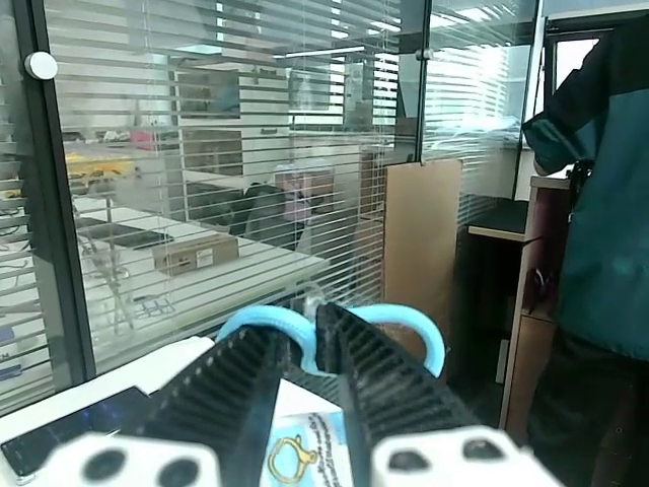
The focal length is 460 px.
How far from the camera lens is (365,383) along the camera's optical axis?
97mm

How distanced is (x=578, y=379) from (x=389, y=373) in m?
0.995

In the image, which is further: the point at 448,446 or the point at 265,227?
the point at 265,227

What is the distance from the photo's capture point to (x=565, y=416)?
0.971 m

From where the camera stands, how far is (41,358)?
2.262ft

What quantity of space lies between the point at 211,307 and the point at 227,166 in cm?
28.7

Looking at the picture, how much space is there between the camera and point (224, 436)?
8.3cm

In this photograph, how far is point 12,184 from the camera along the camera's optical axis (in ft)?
2.065

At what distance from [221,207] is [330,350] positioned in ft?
2.721

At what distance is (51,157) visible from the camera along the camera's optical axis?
651mm

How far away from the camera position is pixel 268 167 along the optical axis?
97.9 cm

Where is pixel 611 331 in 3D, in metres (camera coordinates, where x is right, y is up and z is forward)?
(0.501, -0.159, 0.837)

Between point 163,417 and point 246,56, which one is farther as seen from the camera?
point 246,56

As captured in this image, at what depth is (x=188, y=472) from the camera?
71 millimetres

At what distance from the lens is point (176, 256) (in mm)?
856

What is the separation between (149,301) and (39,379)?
0.667 feet

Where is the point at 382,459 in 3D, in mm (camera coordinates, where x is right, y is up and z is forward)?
(7, -34, 73)

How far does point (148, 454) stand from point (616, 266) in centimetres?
90.9

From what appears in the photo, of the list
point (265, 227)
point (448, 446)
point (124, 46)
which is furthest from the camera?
point (265, 227)

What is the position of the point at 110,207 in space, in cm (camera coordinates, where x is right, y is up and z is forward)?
(-37.0, 5.9, 74.8)

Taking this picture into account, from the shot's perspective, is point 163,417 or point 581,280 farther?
point 581,280

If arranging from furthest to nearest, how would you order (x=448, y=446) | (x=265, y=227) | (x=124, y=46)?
1. (x=265, y=227)
2. (x=124, y=46)
3. (x=448, y=446)

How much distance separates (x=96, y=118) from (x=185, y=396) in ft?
2.415
